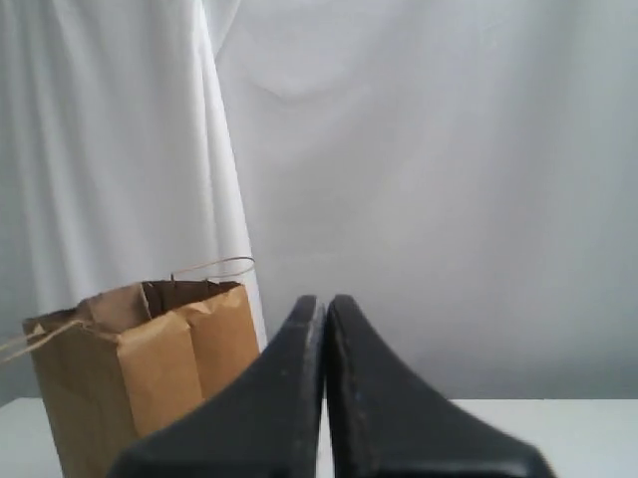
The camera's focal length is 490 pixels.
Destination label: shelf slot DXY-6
### Work out which of the spot at pixel (240, 133) and the white draped backdrop near (449, 199) is closer to the camera.
The white draped backdrop near (449, 199)

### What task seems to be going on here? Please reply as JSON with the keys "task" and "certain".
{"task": "unclear; the gripper is facing a table with an open bag and isn't visibly holding anything", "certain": false}

### Is the spot at pixel (20, 388) or is the spot at pixel (45, 60) the farther one from the camera?
The spot at pixel (20, 388)

### For the spot at pixel (532, 209) and the spot at pixel (302, 289), which is farther from the camera?
The spot at pixel (302, 289)

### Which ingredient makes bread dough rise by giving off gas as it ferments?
Yeast

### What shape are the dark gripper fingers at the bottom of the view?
Tapered, narrowing to a point

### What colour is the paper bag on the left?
Brown

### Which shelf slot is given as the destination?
DXY-6

### Given the spot at pixel (177, 402) and the spot at pixel (224, 136), return the one farther from the camera.
The spot at pixel (224, 136)

